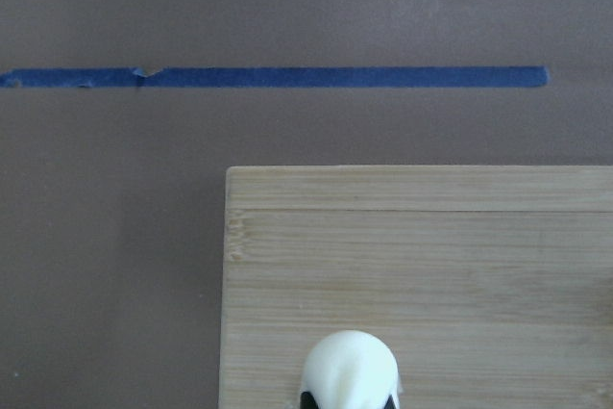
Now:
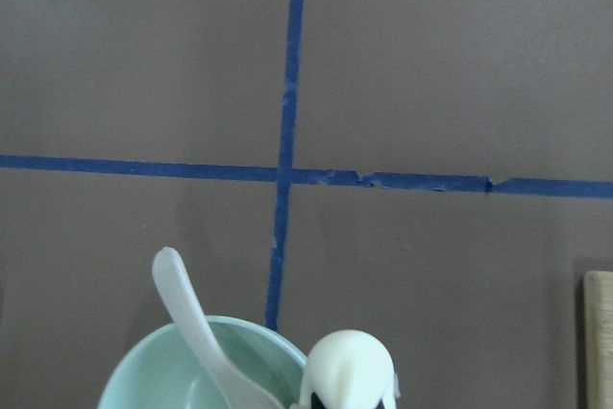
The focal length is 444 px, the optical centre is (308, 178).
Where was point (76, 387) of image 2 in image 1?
out of view
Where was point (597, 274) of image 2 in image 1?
[231, 170]
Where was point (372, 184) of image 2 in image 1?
[10, 83]
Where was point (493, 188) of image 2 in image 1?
[145, 81]
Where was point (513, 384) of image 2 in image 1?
[155, 305]
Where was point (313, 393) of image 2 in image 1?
out of view
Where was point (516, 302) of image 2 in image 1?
[162, 212]
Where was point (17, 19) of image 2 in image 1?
out of view
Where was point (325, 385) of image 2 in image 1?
out of view
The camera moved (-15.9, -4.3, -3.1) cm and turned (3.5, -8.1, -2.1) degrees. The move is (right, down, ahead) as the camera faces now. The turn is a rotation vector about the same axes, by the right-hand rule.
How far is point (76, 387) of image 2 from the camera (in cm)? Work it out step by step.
Same point in image 1: out of view, so can't triangulate
Estimated depth ≈ 30.2 cm
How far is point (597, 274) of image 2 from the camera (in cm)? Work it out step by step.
Same point in image 1: (231, 170)
Lens distortion: small
With the camera's turn undone = (231, 170) rotated by (-3.5, 8.1, 2.1) degrees = (294, 195)
Disparity in x = 294 - 597 = -303 px
Pixels from centre = 294 - 308 = -14 px
Depth = (focal length · move right - pixels from centre · move ahead) / disparity = (444 · (-15.9) - (-14) · (-3.1)) / (-303) = (-7059.6 - 43.4) / (-303) = -7103 / (-303) = 23.4 cm
